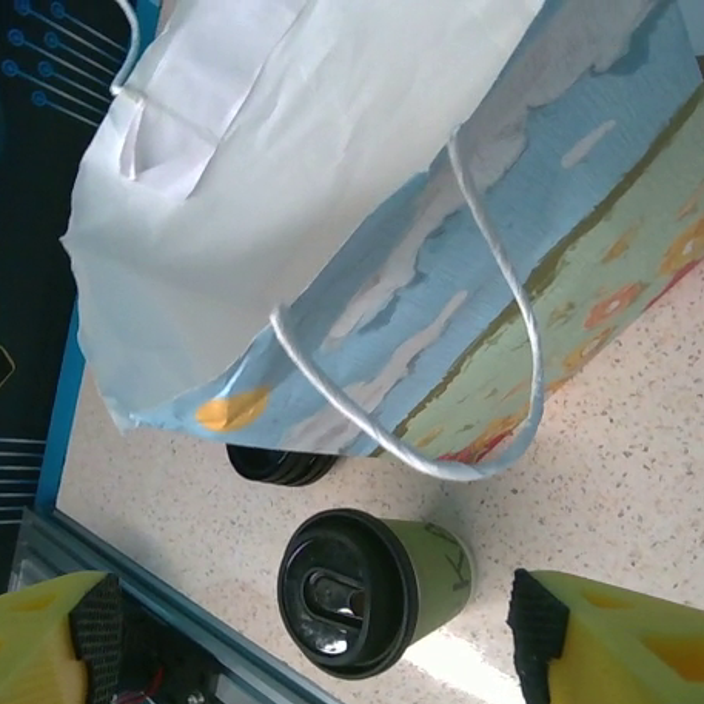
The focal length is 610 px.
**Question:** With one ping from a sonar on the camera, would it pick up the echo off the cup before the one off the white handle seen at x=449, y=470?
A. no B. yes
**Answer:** A.

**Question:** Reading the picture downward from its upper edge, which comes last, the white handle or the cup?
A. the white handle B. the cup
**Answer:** B.

